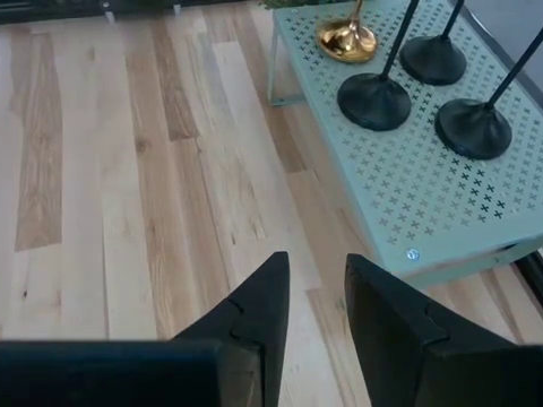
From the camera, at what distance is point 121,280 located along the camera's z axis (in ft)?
1.26

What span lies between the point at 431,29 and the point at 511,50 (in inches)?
80.62

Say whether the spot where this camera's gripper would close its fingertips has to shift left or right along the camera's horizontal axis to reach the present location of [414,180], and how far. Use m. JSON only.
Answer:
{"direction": "right", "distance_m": 0.104}

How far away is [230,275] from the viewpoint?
394 millimetres

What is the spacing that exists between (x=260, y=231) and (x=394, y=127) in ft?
0.61

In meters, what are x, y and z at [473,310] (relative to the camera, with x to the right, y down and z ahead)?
(0.218, 0.115, 0.387)

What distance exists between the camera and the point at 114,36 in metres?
0.58

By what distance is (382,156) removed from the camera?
31.1 cm

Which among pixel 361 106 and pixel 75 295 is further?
pixel 75 295

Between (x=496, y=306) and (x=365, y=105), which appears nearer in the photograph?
(x=365, y=105)

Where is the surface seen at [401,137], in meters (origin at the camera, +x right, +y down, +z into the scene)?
(0.115, -0.059, 0.323)

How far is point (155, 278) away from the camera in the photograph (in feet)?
1.27

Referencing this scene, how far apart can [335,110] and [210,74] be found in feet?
0.92

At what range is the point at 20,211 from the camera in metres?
0.42

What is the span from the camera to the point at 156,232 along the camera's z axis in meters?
0.41

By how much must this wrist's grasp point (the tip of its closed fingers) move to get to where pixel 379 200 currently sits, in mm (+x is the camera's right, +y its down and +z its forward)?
(71, -21, 179)

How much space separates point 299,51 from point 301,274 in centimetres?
23.4

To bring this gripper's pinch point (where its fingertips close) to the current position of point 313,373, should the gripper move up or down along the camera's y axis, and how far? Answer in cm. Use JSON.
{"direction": "down", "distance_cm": 14.4}

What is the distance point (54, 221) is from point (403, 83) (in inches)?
15.77

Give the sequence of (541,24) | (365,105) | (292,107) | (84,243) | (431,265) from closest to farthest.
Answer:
(431,265), (365,105), (84,243), (292,107), (541,24)

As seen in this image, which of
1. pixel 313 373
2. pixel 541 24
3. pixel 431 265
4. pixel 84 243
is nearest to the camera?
pixel 431 265

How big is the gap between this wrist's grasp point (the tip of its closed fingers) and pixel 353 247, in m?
0.32

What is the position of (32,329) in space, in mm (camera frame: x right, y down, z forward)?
(-229, 121, 357)

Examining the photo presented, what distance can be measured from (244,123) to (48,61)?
30.8cm

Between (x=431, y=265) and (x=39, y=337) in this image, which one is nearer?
(x=431, y=265)

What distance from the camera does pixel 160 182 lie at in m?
0.45

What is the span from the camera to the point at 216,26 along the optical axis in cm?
60.4
